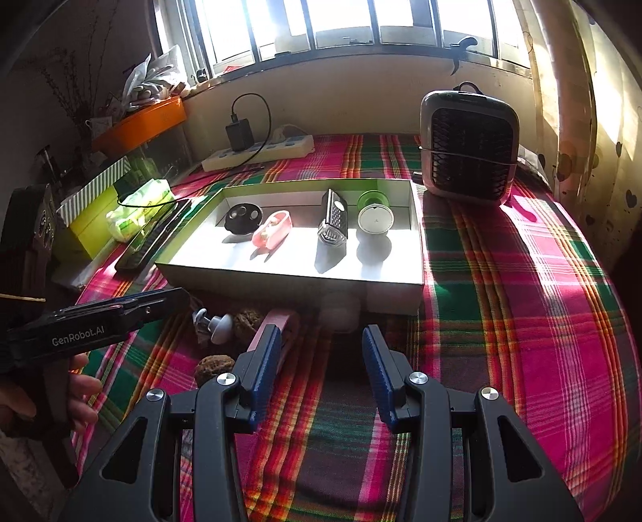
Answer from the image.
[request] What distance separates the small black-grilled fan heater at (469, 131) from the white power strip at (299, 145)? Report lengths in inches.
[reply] approximately 12 in
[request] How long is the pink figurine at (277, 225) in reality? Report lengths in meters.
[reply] approximately 0.05 m
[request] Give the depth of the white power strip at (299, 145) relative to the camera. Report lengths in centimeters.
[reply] approximately 42 cm
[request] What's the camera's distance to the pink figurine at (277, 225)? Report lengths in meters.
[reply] approximately 0.25 m
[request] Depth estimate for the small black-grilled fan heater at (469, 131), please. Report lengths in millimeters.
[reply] approximately 194 mm
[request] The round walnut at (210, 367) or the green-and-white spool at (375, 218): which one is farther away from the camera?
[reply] the green-and-white spool
